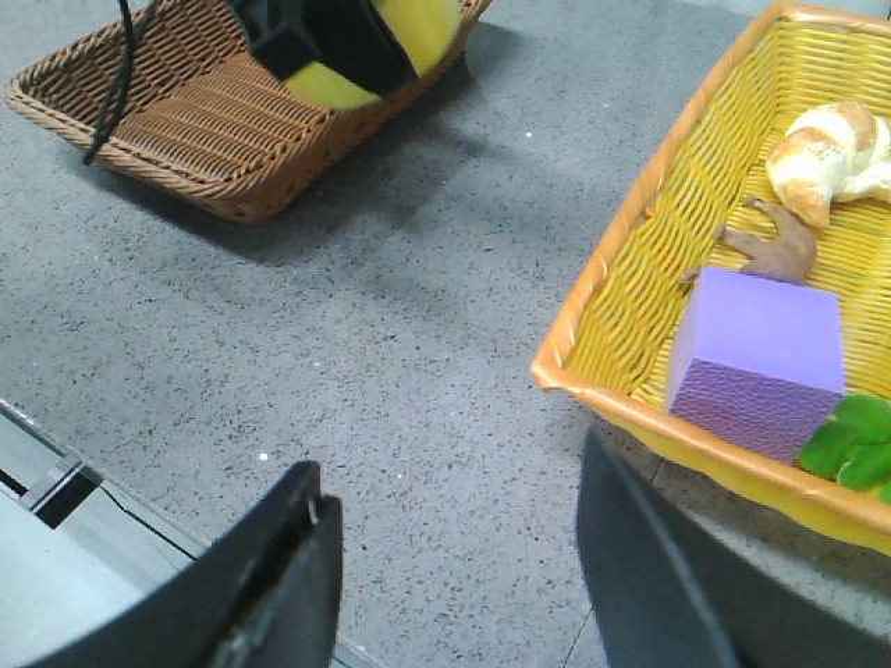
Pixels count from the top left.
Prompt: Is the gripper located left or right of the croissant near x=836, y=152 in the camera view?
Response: left

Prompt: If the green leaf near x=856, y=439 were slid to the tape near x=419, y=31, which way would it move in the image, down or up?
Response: up

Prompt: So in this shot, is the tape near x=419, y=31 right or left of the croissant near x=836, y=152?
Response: left

